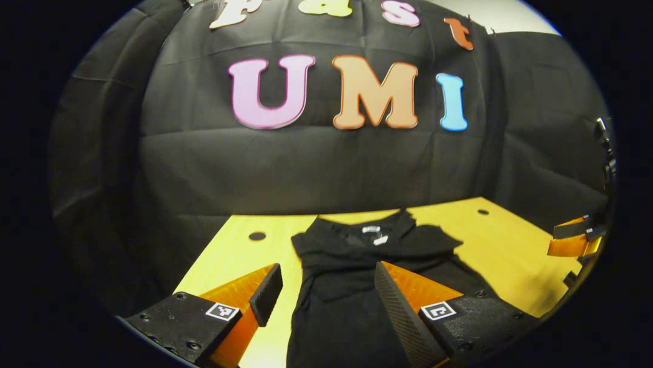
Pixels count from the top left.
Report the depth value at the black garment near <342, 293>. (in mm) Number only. 279
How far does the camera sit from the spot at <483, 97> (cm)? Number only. 57.8
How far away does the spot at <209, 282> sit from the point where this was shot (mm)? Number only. 291
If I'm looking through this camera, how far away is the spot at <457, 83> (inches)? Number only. 22.2
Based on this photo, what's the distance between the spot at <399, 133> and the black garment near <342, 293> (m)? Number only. 0.606
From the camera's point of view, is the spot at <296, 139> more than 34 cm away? yes
